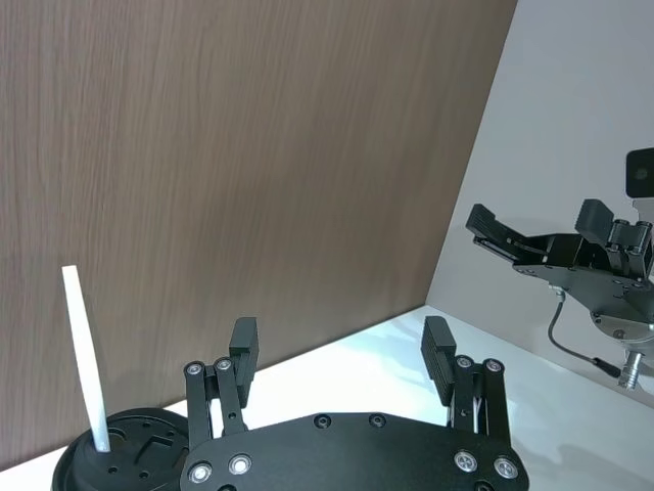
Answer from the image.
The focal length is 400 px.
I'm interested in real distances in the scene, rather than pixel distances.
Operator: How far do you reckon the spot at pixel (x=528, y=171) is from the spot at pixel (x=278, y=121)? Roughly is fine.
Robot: 59 centimetres
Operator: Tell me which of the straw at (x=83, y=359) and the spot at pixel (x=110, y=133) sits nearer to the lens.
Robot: the straw at (x=83, y=359)
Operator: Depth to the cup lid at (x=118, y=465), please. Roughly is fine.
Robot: 23 centimetres
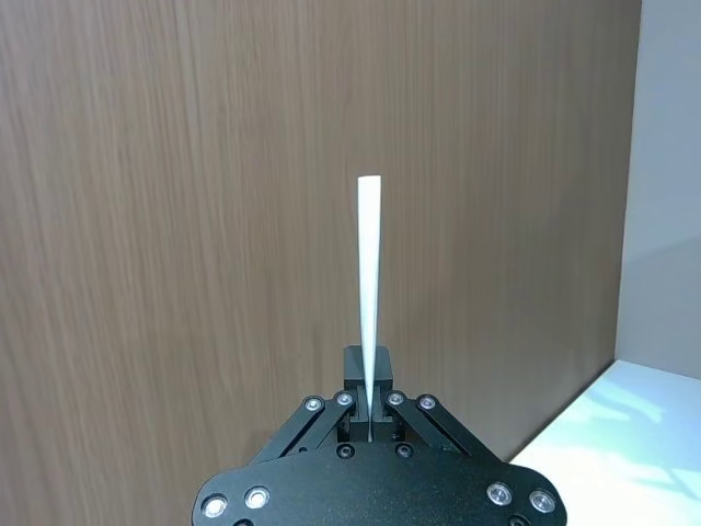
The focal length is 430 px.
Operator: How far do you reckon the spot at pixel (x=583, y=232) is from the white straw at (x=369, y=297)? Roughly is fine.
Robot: 59 centimetres
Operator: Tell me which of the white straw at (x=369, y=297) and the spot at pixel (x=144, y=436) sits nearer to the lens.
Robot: the white straw at (x=369, y=297)
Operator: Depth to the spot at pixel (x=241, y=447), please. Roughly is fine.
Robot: 27 centimetres
